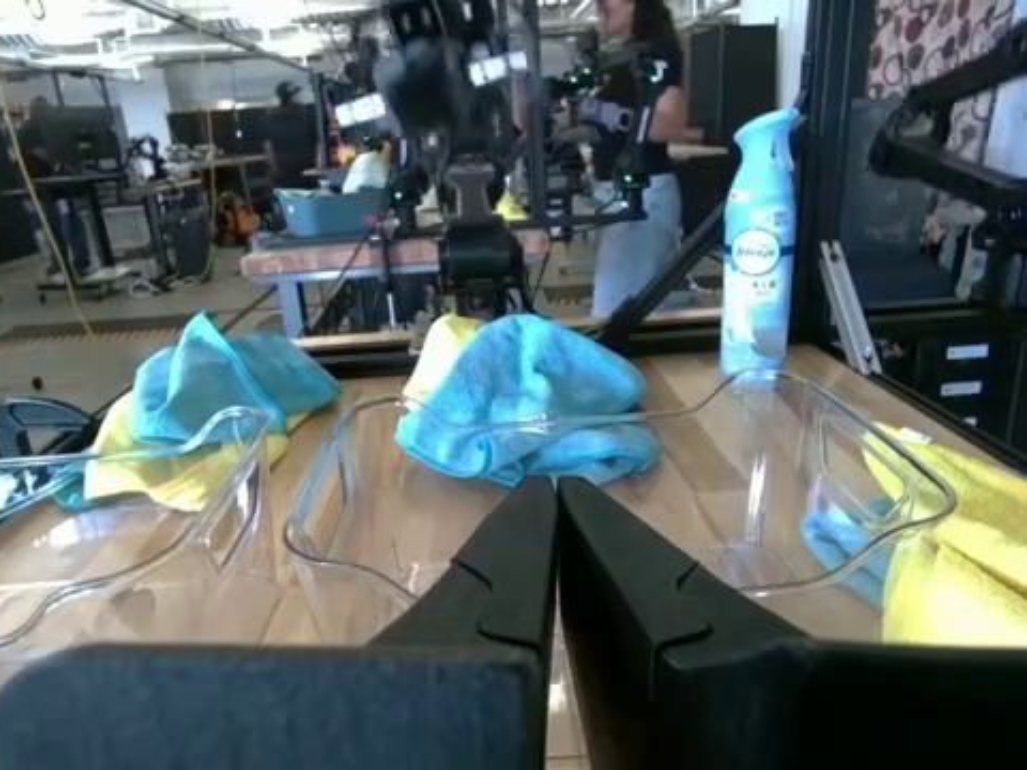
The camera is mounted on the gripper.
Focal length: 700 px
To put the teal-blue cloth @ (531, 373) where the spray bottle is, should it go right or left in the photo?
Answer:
right
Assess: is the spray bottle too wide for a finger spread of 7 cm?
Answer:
nope
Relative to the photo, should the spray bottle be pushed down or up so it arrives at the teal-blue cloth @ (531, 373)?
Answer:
down
